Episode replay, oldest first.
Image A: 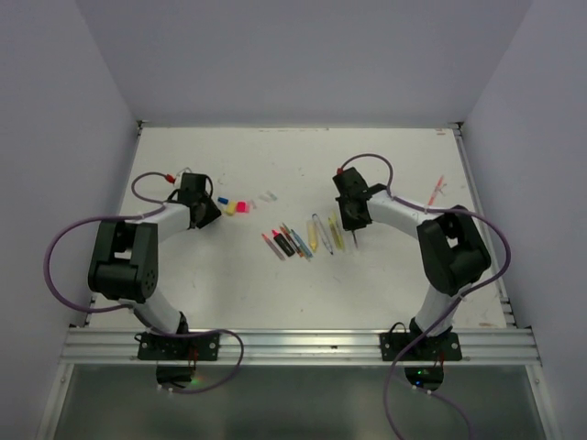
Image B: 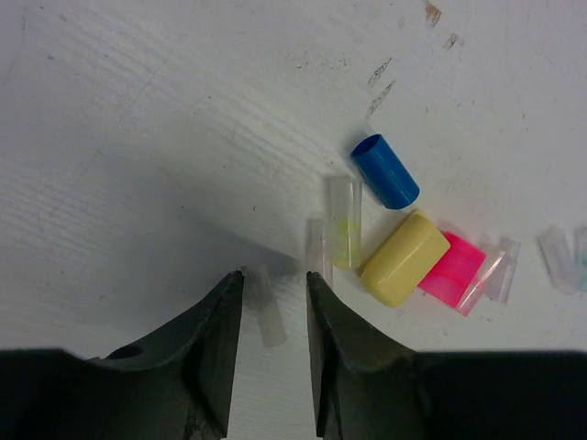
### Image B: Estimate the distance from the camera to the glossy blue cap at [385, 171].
Estimated at 144 mm.

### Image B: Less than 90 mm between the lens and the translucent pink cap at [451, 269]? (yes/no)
No.

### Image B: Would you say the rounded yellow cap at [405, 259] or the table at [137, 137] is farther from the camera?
The rounded yellow cap is further away.

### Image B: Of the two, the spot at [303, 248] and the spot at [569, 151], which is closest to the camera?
The spot at [303, 248] is closest.

